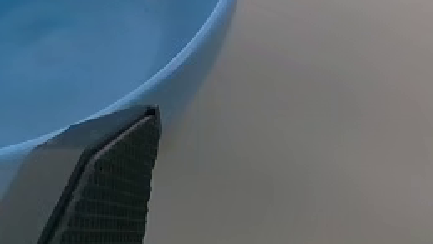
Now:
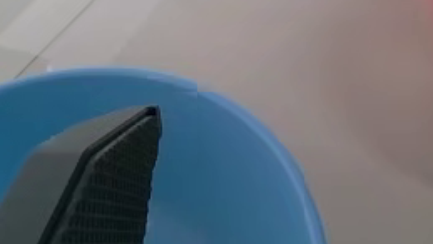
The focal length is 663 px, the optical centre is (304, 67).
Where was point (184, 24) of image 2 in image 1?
out of view
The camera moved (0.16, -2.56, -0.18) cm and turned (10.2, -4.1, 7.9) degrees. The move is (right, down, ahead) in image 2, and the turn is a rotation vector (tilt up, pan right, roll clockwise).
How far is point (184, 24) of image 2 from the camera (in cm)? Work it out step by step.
Match in image 1: out of view, so can't triangulate
Depth ~ 29.4 cm
